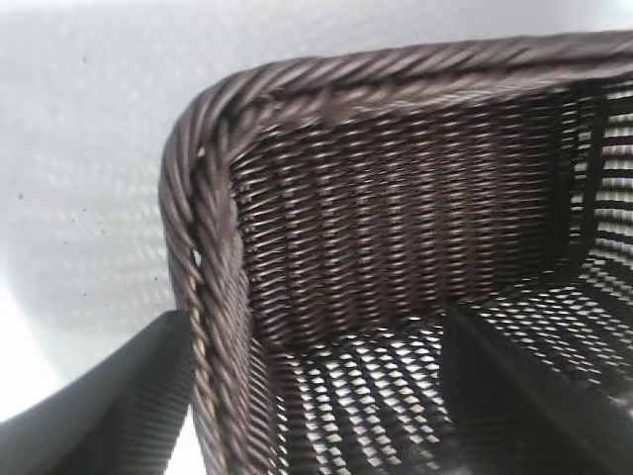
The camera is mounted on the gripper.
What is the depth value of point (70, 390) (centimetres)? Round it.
8 centimetres

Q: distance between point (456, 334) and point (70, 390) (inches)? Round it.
3 inches

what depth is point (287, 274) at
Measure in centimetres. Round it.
26 centimetres

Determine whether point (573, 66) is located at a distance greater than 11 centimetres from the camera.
yes

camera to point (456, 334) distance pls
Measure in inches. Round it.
5 inches

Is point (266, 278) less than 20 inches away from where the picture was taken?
yes

